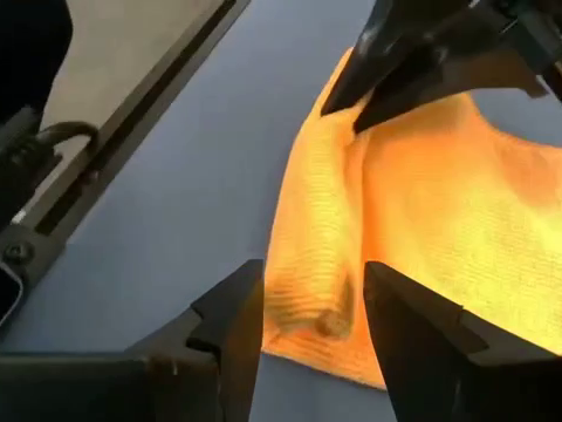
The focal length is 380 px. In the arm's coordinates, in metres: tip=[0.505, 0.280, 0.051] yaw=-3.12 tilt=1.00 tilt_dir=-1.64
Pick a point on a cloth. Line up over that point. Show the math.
Cloth: at (506, 218)
Going straight down, the gripper lands at: (305, 284)
Gap right in the image ≈ 0.097 m
Gap up in the image ≈ 0.047 m
Image right, in the arm's axes = (cos(yaw), sin(yaw)) = (cos(-3.12), sin(-3.12)) = (-1.000, -0.022)
Image up, in the arm's axes = (-sin(yaw), cos(yaw)) = (0.022, -1.000)
Move = gap right × image right + gap up × image up = 0.097 × (-1.000, -0.022) + 0.047 × (0.022, -1.000) = (-0.096, -0.049) m
New position = tip + move = (0.505, 0.280) + (-0.096, -0.049) = (0.409, 0.231) m
Length of the move = √((-0.096)² + (-0.049)²) = 0.108 m
Lined up before moving (within 0.02 m)? 0.108 ≥ 0.02, so no
